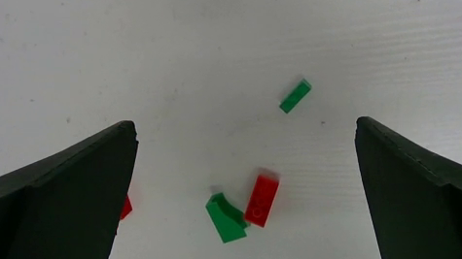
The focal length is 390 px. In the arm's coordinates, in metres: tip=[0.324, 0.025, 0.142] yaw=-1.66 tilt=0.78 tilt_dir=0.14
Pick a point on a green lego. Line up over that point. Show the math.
Green lego: pixel (302, 88)
Spot straight below the gripper: (288, 85)
Offset right in the picture ≈ 0.010 m
Offset up in the picture ≈ -0.002 m
Picture right, in the arm's axes = (cos(yaw), sin(yaw)) = (cos(-1.66), sin(-1.66)) = (-0.089, -0.996)
Picture up, in the arm's axes = (-sin(yaw), cos(yaw)) = (0.996, -0.089)
Move = offset right × picture right + offset up × picture up = 0.010 × (-0.089, -0.996) + (-0.002) × (0.996, -0.089) = (-0.003, -0.010) m
Goal = tip + move = (0.324, 0.025) + (-0.003, -0.010) = (0.321, 0.015) m
Length of the move = √((-0.003)² + (-0.010)²) = 0.010 m
Lined up before moving (within 0.02 m)? 0.010 < 0.02, so yes
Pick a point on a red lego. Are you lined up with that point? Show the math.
Red lego: pixel (264, 191)
Spot straight below the gripper: (288, 85)
Offset right in the picture ≈ -0.016 m
Offset up in the picture ≈ -0.075 m
Picture right, in the arm's axes = (cos(yaw), sin(yaw)) = (cos(-1.66), sin(-1.66)) = (-0.089, -0.996)
Picture up, in the arm's axes = (-sin(yaw), cos(yaw)) = (0.996, -0.089)
Move = offset right × picture right + offset up × picture up = -0.016 × (-0.089, -0.996) + (-0.075) × (0.996, -0.089) = (-0.073, 0.023) m
Goal = tip + move = (0.324, 0.025) + (-0.073, 0.023) = (0.251, 0.048) m
Length of the move = √((-0.073)² + 0.023²) = 0.077 m
Lined up (within 0.02 m)? 0.077 ≥ 0.02, so no
